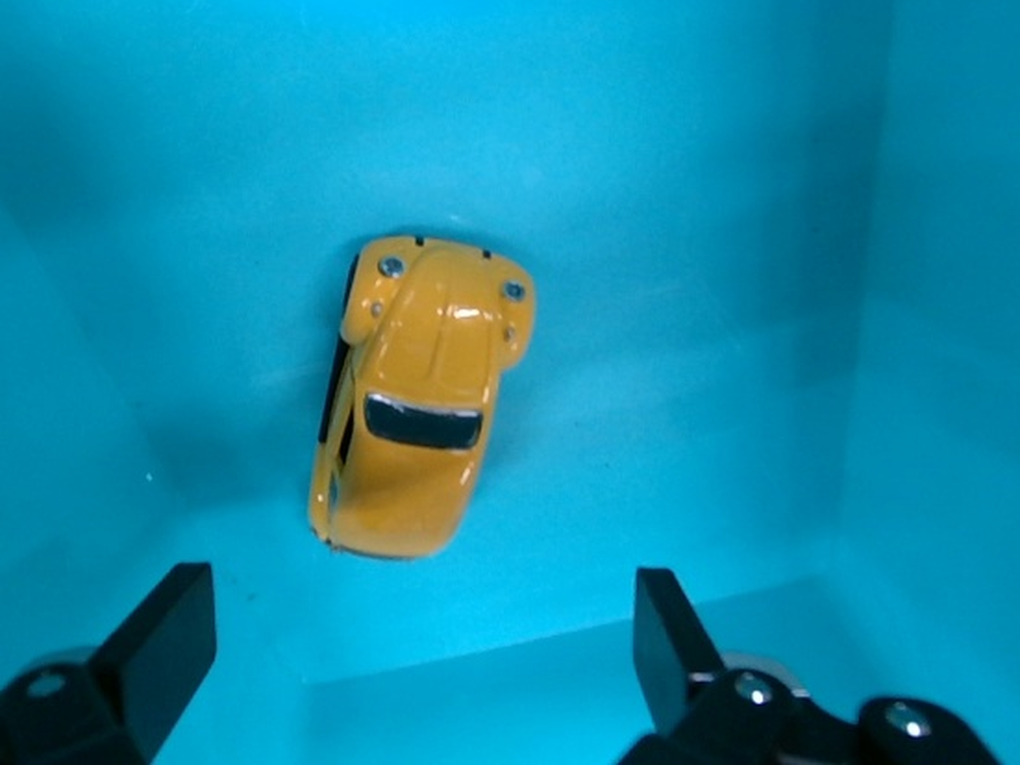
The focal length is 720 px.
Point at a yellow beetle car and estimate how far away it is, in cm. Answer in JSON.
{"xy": [439, 312], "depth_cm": 17.6}
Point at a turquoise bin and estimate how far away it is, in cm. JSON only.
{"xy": [752, 108], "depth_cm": 17.8}
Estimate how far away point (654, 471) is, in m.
0.242
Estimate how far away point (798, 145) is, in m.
0.185
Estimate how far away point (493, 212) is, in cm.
18.8
